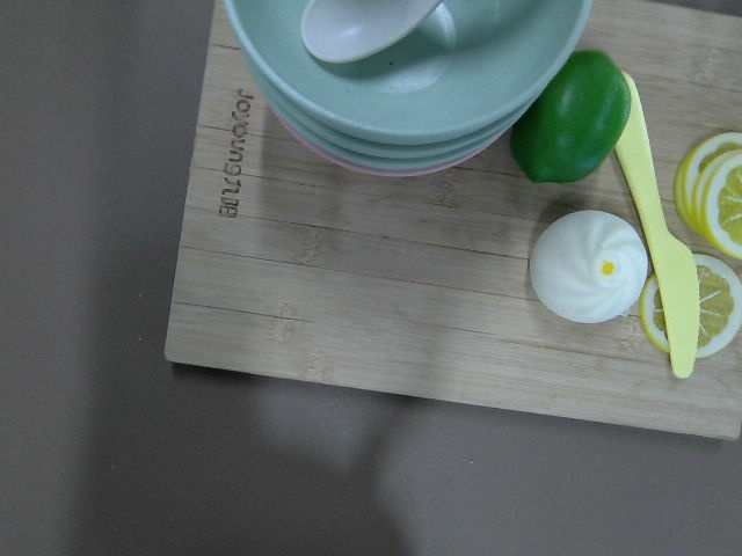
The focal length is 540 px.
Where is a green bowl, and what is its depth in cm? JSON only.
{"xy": [480, 58], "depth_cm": 23.9}
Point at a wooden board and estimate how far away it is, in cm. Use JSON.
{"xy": [322, 272], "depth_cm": 30.0}
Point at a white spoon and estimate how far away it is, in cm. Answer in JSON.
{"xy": [341, 29], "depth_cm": 23.4}
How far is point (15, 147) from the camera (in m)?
0.31
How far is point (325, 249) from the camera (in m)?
0.30
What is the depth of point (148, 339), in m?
0.31
